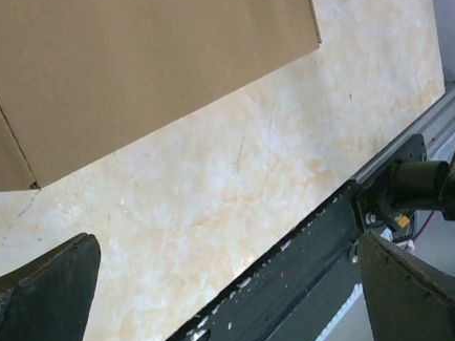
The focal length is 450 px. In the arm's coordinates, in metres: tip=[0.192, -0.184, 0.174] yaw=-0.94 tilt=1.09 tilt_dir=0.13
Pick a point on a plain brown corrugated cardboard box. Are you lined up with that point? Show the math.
Plain brown corrugated cardboard box: pixel (82, 35)
Spot straight below the gripper: (40, 223)
Offset right in the image ~ -0.005 m, ignoring height (the point only appears right of the landing spot because of the viewpoint)
Offset up in the image ~ 0.095 m
Image right, in the arm's axes = (cos(yaw), sin(yaw)) = (cos(-0.94), sin(-0.94)) = (0.590, -0.808)
Image up, in the arm's axes = (-sin(yaw), cos(yaw)) = (0.808, 0.590)
Move = offset right * image right + offset up * image up = -0.005 * (0.590, -0.808) + 0.095 * (0.808, 0.590) = (0.074, 0.060) m
New position = tip + move = (0.192, -0.184) + (0.074, 0.060) = (0.266, -0.124) m
Length of the move = sqrt(0.074**2 + 0.060**2) = 0.095 m
Lined up (within 0.02 m)? 0.095 >= 0.02, so no
